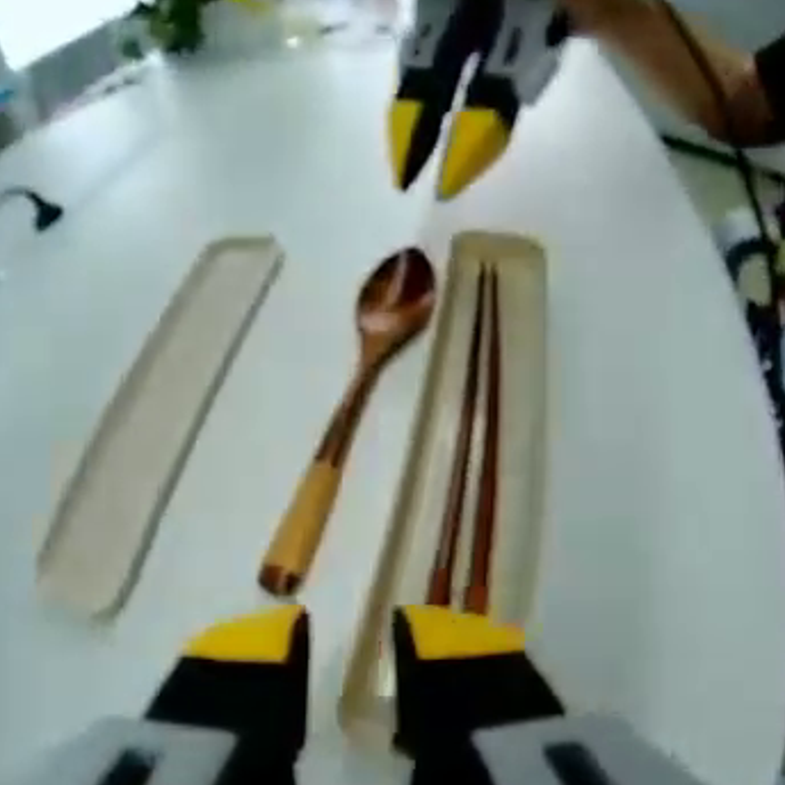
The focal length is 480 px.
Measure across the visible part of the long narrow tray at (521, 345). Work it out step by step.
Actual size ~ 5.6 cm
Edge pixels: (403, 473), (541, 508)
Size in the image = sqrt((541 - 403)**2 + (508 - 473)**2) = 142 px
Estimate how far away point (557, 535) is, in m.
0.16
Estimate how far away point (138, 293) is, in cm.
28.6
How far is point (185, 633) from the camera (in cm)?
15.7
